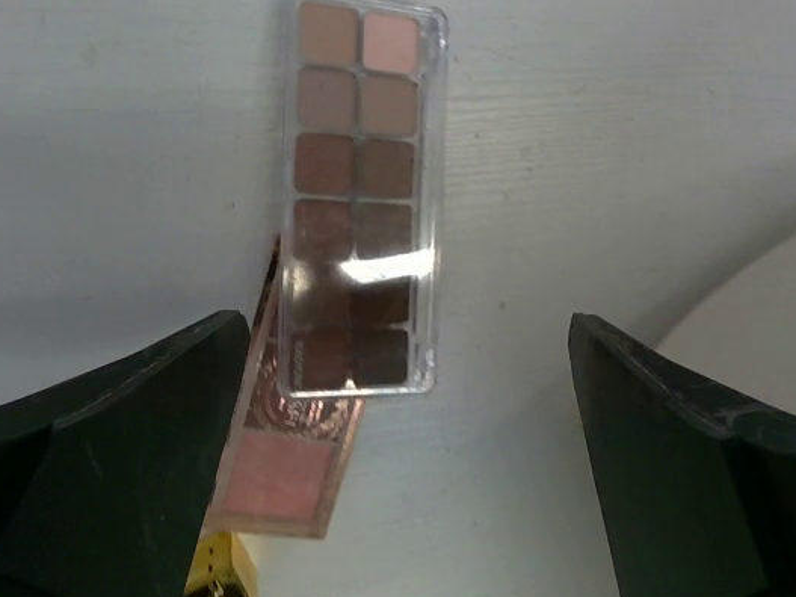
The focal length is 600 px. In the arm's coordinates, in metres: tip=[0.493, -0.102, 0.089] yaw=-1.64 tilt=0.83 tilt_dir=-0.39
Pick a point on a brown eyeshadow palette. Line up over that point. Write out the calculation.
Brown eyeshadow palette: pixel (366, 53)
Going straight down, the gripper lands at: (361, 295)
Gap right in the picture: about 0.003 m
Gap up in the picture: about 0.078 m
Picture right, in the arm's axes = (cos(yaw), sin(yaw)) = (cos(-1.64), sin(-1.64)) = (-0.069, -0.998)
Picture up, in the arm's axes = (-sin(yaw), cos(yaw)) = (0.998, -0.069)
Move = gap right * picture right + gap up * picture up = 0.003 * (-0.069, -0.998) + 0.078 * (0.998, -0.069) = (0.078, -0.008) m
New position = tip + move = (0.493, -0.102) + (0.078, -0.008) = (0.571, -0.110) m
Distance to move = sqrt(0.078^2 + (-0.008)^2) = 0.078 m
Lined up to begin with (within 0.02 m)? 0.078 >= 0.02, so no
